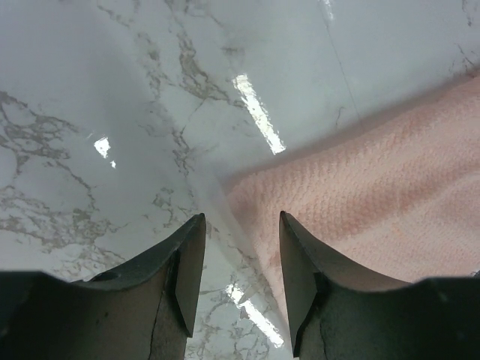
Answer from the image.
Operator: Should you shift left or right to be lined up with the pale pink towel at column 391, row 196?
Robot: right
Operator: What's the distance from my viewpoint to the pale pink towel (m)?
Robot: 0.190 metres
